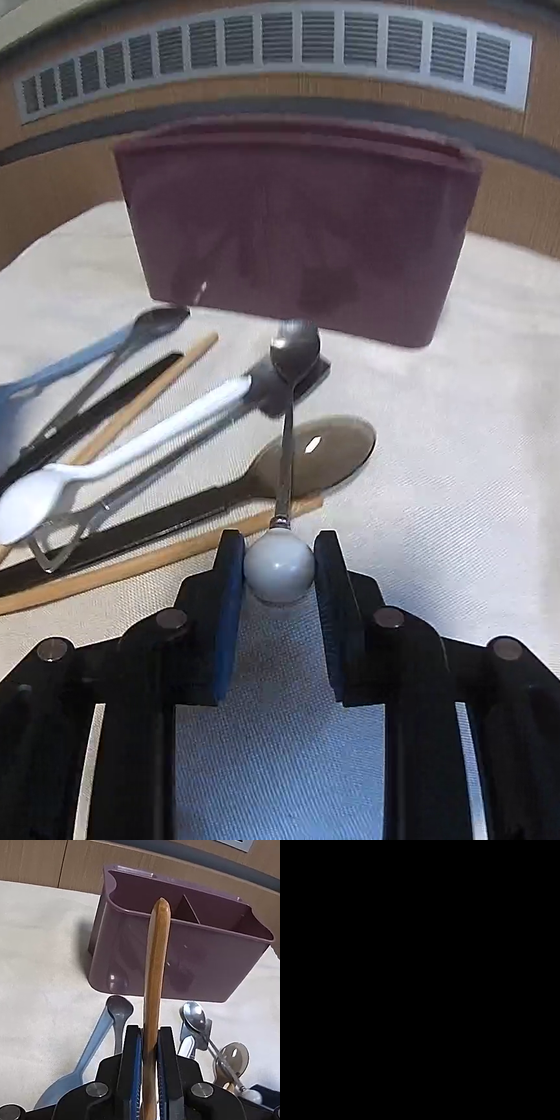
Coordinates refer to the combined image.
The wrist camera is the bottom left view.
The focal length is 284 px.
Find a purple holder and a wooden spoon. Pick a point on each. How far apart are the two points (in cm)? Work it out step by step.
Purple holder: at (182, 959), depth ≈ 28.0 cm
Wooden spoon: at (155, 969), depth ≈ 10.3 cm
Offset in the image plane ≈ 3.2 cm
Depth offset = 28.0 - 10.3 = 17.7 cm
Total distance = √(offset in the image plane² + depth offset²) = √(3.2² + 17.7²) = 18.0 cm
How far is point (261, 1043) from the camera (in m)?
0.309
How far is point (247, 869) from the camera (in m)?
0.477
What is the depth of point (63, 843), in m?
0.388
